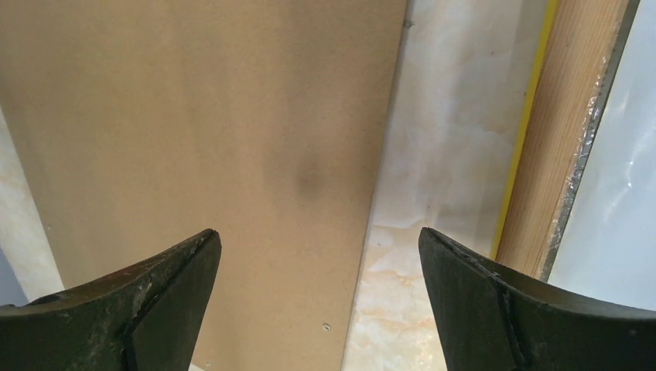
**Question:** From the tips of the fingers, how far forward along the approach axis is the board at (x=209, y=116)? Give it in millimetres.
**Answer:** 67 mm

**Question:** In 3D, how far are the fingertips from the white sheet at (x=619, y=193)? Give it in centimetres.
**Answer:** 11.5 cm

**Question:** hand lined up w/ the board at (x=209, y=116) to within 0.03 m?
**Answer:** Nope

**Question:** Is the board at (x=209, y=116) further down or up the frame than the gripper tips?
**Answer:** Up

